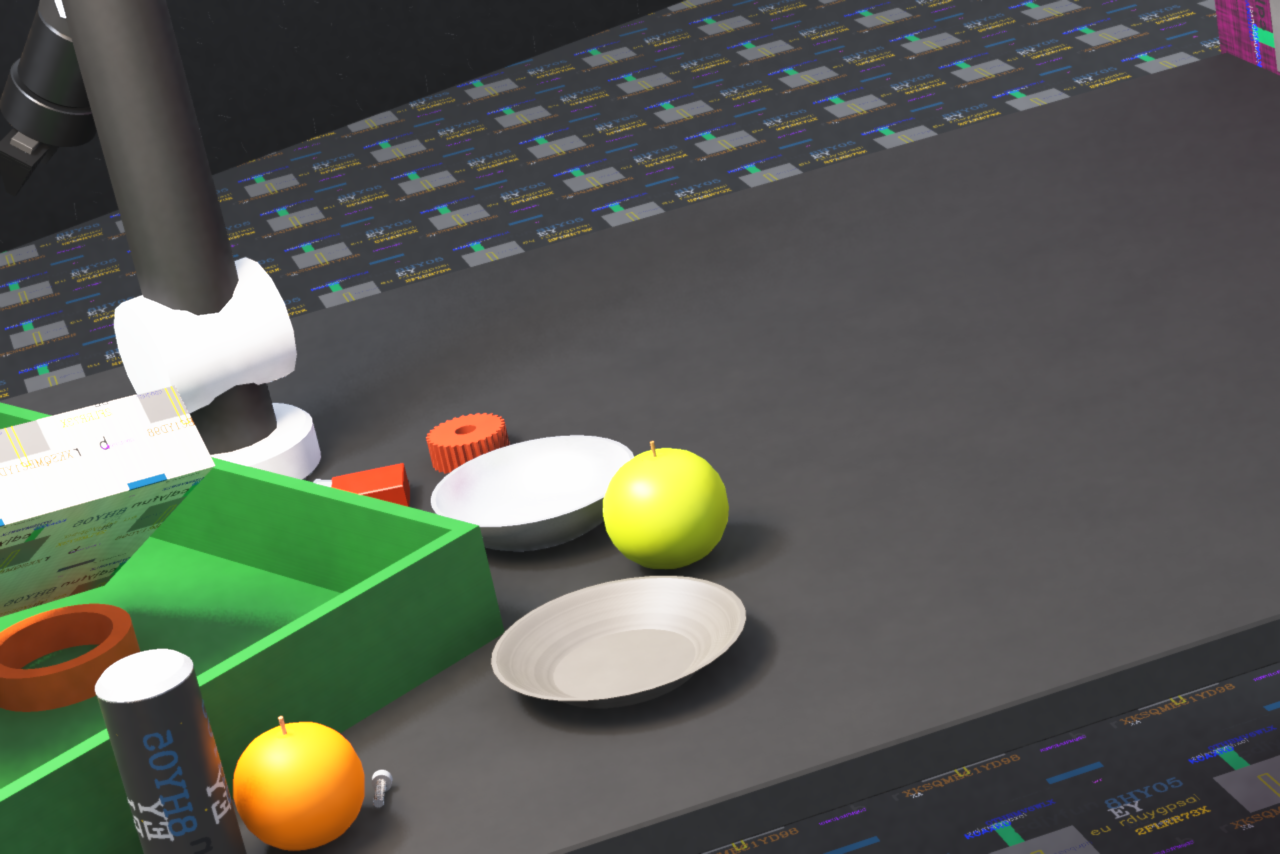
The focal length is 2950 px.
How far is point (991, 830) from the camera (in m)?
2.826
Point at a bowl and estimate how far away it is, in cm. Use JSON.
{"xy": [533, 491], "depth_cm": 201.0}
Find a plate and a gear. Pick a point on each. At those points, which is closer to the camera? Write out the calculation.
Plate: at (619, 641), depth ≈ 178.7 cm
Gear: at (465, 440), depth ≈ 208.5 cm
Compare the depths: 178.7 < 208.5
Closer: plate
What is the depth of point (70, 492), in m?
1.738
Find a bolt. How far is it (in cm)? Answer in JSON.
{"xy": [381, 786], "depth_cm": 166.8}
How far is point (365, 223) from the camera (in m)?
4.979
